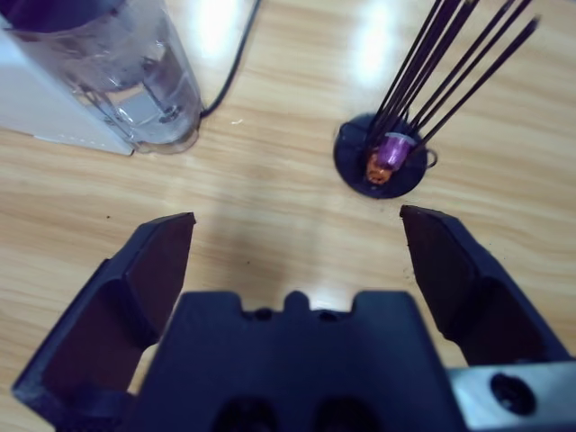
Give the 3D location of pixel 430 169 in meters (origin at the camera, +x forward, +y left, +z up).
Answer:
(0.323, -0.163, 0.072)

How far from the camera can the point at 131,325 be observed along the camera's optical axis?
0.258ft

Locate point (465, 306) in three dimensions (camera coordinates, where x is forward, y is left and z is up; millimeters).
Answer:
(76, -49, -22)

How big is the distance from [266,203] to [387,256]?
148 millimetres

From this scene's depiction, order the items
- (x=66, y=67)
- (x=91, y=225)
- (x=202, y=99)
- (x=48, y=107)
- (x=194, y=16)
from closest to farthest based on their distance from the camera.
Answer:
(x=66, y=67) < (x=48, y=107) < (x=91, y=225) < (x=202, y=99) < (x=194, y=16)

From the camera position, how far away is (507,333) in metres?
0.065

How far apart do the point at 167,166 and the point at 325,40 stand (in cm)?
26.4

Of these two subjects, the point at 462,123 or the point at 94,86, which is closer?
the point at 94,86

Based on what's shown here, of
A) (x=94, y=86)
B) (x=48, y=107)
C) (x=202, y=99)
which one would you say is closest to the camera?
(x=94, y=86)

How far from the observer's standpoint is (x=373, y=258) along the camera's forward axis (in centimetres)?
29.7

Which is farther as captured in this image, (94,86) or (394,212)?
(394,212)

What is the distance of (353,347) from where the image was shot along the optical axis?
1.88 inches

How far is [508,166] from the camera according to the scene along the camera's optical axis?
327mm

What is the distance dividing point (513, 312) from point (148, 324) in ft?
0.325

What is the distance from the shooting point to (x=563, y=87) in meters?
0.356

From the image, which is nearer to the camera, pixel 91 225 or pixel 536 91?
pixel 91 225

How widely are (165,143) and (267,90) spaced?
0.141 metres

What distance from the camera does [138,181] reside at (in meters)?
0.304

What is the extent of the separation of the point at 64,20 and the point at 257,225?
214mm

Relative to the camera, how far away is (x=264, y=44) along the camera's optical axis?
34.9 cm

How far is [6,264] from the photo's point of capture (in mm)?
278

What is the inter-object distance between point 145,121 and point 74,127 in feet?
0.238

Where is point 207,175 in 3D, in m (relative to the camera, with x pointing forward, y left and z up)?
(0.309, 0.102, 0.061)
